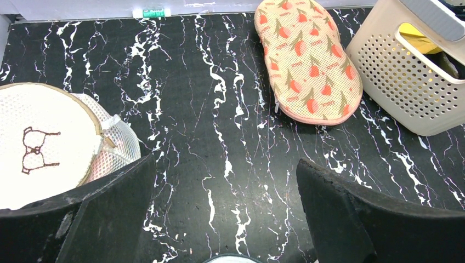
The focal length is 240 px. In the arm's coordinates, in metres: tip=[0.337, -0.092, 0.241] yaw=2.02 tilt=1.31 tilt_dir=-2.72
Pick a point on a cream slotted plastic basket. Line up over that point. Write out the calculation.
Cream slotted plastic basket: at (417, 92)
Where the gripper would land: (211, 210)
Offset right in the image ≈ 0.324 m
Offset up in the image ≈ 0.176 m
Image right, in the arm's axes = (cos(yaw), sin(yaw)) = (cos(2.02), sin(2.02)) = (-0.434, 0.901)
Image up, in the arm's axes = (-sin(yaw), cos(yaw)) = (-0.901, -0.434)
Move = offset right × image right + offset up × image up = 0.324 × (-0.434, 0.901) + 0.176 × (-0.901, -0.434) = (-0.299, 0.216) m
New position = tip + move = (0.337, -0.092) + (-0.299, 0.216) = (0.038, 0.124) m
Length of the move = √((-0.299)² + 0.216²) = 0.369 m
Lined up to begin with (within 0.02 m)? 0.369 ≥ 0.02, so no
